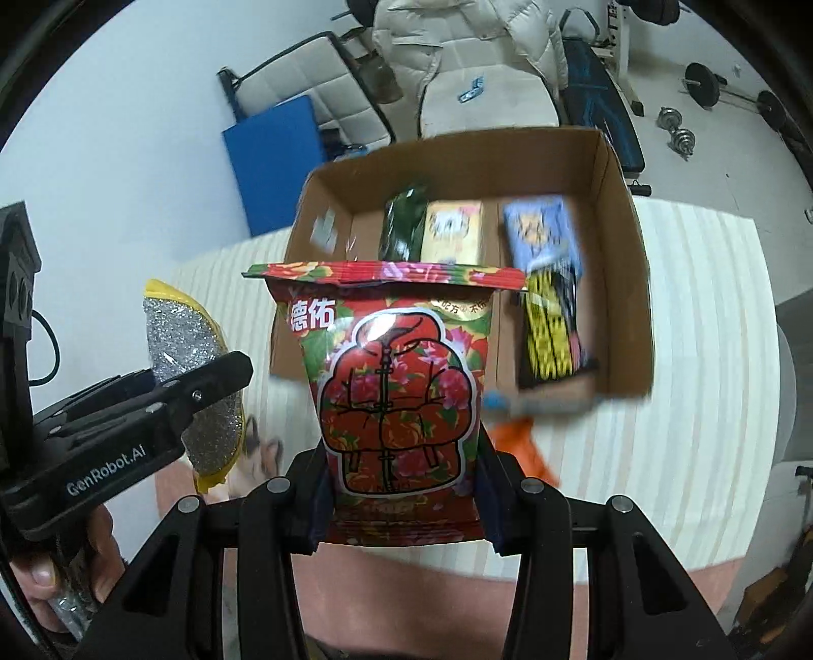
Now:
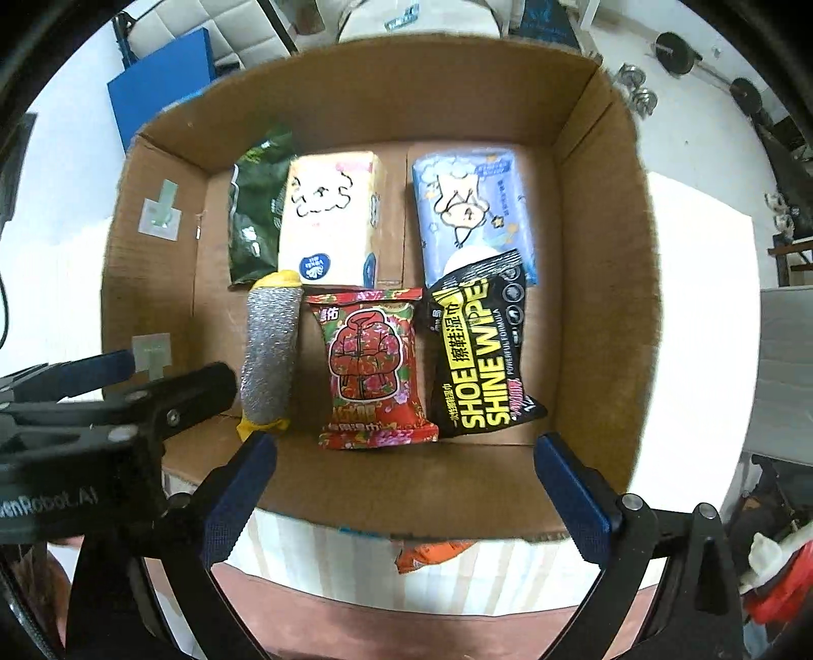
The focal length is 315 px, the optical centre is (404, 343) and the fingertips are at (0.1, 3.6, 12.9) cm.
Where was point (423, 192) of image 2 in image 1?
[510, 225]
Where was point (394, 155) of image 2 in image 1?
[491, 202]
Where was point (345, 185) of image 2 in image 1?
[465, 221]
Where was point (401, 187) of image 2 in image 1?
[496, 222]
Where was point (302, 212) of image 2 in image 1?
[437, 236]
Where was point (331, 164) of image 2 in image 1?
[454, 207]
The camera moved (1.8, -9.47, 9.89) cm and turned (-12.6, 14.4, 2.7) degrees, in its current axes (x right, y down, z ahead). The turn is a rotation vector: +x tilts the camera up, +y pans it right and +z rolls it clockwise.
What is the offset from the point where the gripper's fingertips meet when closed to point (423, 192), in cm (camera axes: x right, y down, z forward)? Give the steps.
Match in image 1: (510, 225)
Lens distortion: too large to triangulate
Depth ~ 18.3 cm
Right of the camera ~ 1.2 cm
Down from the camera ~ -9.6 cm
From the fingertips = (right, down, depth) - fingertips = (1.2, -9.6, 18.3) - (0.1, 3.6, 12.9) = (1.1, -13.2, 5.4) cm
Between the fingers? no
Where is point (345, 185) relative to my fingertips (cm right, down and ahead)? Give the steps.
Match in image 1: (465, 221)
Lens distortion: significant, but it mostly cancels in the depth
Corrected for the turn = (465, 221) rotated by (12.6, -14.4, -2.7) degrees = (379, 134)
Disparity in y = 134 - 185 = -51 px
Pixels from centre = 134 - 343 = -209 px
Depth = (focal length * move down - pixels from centre * move ahead) / disparity = (315 * (-9.47) - (-209) * 9.89) / (-51) = (-2983.05 - (-2067.01)) / (-51) = -916.04 / (-51) = 18.0 cm
Right of the camera ~ -3.7 cm
Down from the camera ~ -10.1 cm
From the fingertips = (right, down, depth) - fingertips = (-3.7, -10.1, 18.0) - (0.1, 3.6, 12.9) = (-3.8, -13.7, 5.1) cm
Between the fingers? no
